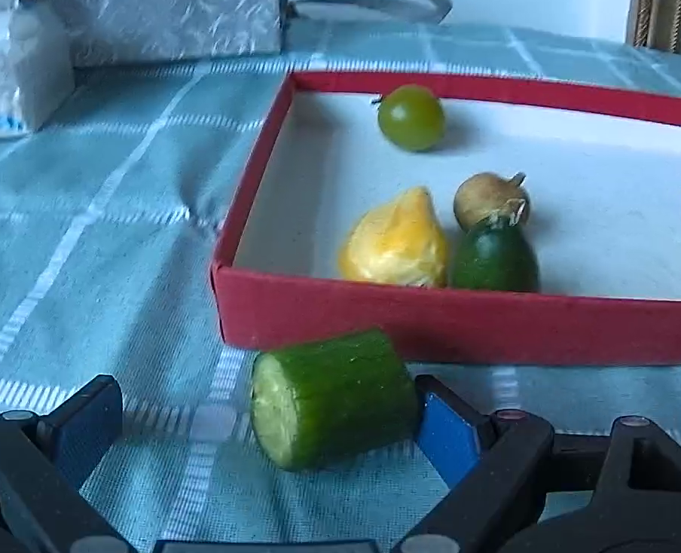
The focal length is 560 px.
Is the point at (593, 243) out past 30 centimetres from the camera? Answer: No.
Is the point at (468, 305) further back in the scene than the point at (638, 233)? Answer: No.
Let me check the distance from the point at (331, 392) to the point at (593, 243). [cm] Round it. Leave out the unit. Answer: 16
Compute the depth of the point at (331, 392) in camera coordinates. [cm] Round it. Leave out the unit. Answer: 14
Is the point at (582, 403) in front of the point at (426, 386), as seen from the camera? Answer: No.
Depth reading at the point at (200, 24)? [cm] Round it. Leave out the unit. Answer: 40
